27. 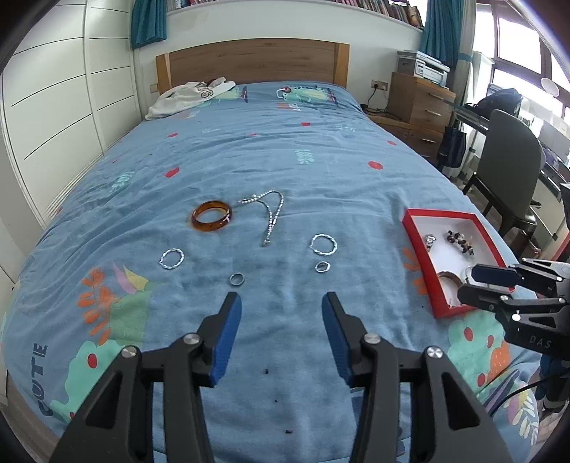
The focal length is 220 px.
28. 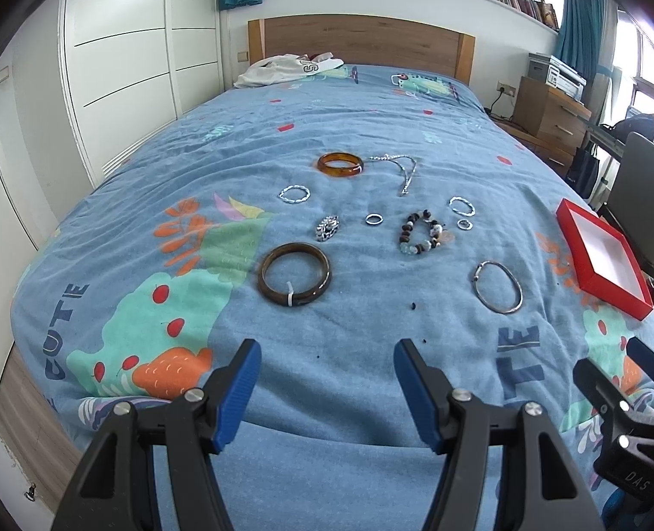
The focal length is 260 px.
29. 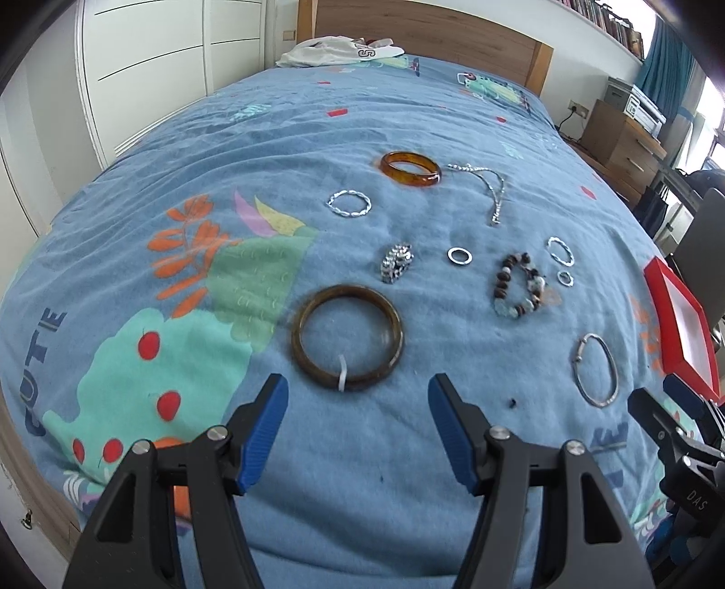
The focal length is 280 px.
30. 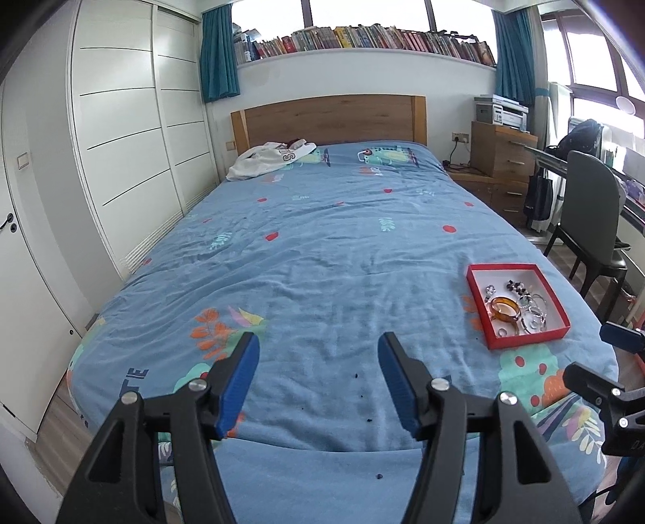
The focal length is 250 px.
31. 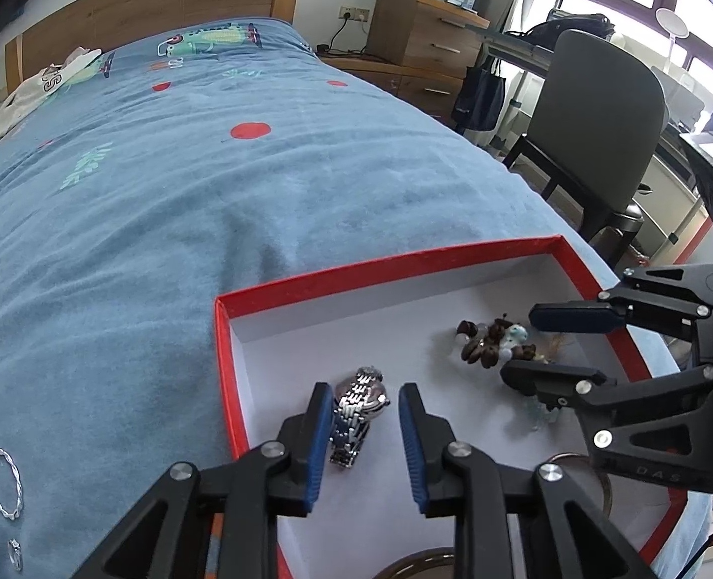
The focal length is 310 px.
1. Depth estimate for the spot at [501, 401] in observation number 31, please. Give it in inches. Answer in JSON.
{"estimate_in": 5.4}
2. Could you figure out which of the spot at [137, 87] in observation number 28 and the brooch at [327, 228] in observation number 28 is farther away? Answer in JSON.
{"estimate": "spot at [137, 87] in observation number 28"}
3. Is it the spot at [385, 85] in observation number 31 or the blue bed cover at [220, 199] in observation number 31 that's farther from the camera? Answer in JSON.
{"estimate": "spot at [385, 85] in observation number 31"}
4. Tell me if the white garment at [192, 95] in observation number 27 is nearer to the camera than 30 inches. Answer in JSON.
{"estimate": false}
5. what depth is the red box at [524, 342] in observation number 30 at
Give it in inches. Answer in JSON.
{"estimate_in": 12.7}
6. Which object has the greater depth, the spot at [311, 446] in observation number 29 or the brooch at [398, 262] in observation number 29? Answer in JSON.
{"estimate": "brooch at [398, 262] in observation number 29"}
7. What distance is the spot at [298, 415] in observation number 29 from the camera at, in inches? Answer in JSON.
{"estimate_in": 5.9}
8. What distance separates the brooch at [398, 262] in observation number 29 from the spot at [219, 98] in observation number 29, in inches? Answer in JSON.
{"estimate_in": 30.2}
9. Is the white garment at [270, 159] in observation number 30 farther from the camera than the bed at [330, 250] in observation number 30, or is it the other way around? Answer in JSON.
{"estimate": "white garment"}
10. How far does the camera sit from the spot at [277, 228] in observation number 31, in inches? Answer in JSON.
{"estimate_in": 7.0}
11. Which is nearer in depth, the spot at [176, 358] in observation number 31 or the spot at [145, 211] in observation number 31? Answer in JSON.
{"estimate": "spot at [176, 358] in observation number 31"}
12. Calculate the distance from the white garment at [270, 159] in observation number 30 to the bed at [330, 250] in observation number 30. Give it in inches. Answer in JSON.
{"estimate_in": 45.1}
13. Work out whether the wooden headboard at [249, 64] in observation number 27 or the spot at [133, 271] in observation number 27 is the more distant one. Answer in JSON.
{"estimate": "wooden headboard at [249, 64] in observation number 27"}
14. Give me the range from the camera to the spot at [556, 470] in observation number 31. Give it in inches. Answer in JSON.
{"estimate_in": 2.3}
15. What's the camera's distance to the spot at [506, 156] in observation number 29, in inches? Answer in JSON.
{"estimate_in": 15.8}
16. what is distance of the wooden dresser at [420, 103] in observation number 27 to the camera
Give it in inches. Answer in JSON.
{"estimate_in": 48.5}
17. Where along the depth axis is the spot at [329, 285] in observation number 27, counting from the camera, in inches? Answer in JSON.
{"estimate_in": 11.3}
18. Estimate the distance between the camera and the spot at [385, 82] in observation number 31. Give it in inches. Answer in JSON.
{"estimate_in": 49.2}
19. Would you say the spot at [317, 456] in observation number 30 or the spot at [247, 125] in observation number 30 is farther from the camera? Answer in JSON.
{"estimate": "spot at [247, 125] in observation number 30"}
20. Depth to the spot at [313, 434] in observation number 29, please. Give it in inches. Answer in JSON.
{"estimate_in": 5.6}
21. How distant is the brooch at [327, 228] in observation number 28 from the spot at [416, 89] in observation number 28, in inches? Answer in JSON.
{"estimate_in": 50.6}
